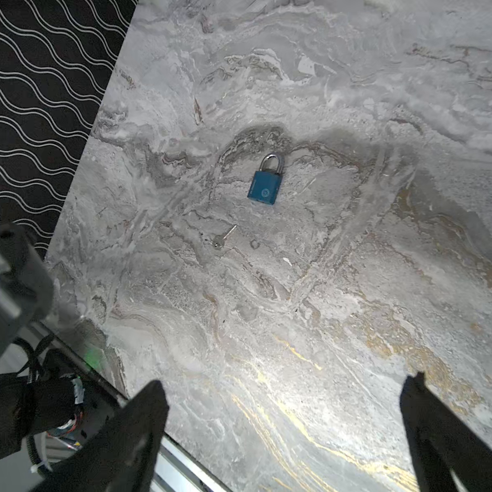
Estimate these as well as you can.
1. Are the parallel jaws to the right of the small silver key at (219, 239)? Write 1 for yes and 0 for no.
1
2. Which way — right or left — should the gripper move to back off from the blue padlock at (266, 182)?
right
